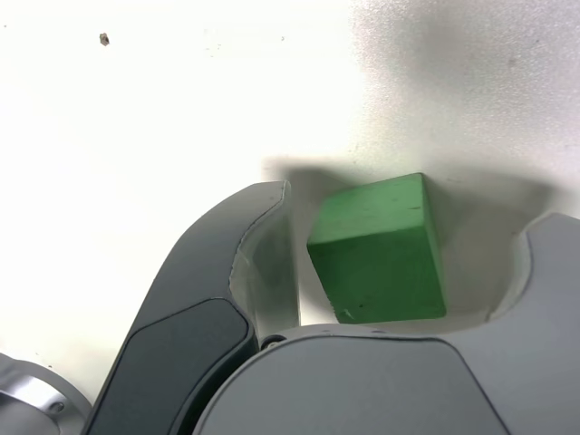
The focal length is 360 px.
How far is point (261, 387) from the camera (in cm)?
5.5
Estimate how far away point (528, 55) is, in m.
0.111
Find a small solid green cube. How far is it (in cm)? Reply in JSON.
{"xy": [373, 249], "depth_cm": 11.7}
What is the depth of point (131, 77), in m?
0.155
